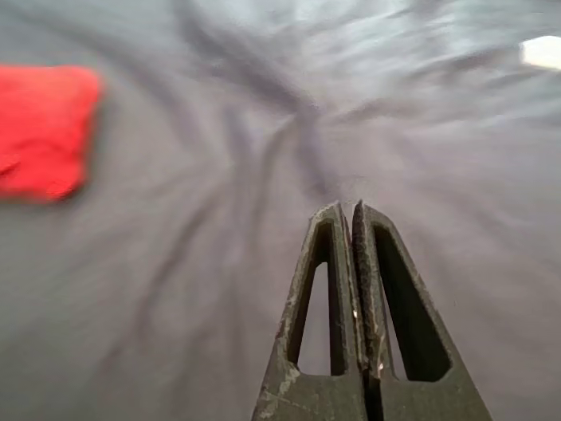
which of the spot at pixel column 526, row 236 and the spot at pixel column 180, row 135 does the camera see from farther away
spot at pixel column 180, row 135

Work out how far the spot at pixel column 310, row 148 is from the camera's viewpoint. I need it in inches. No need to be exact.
16

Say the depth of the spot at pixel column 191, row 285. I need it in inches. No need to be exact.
12

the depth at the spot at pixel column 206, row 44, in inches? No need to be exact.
21

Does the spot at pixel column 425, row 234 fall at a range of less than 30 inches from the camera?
Yes

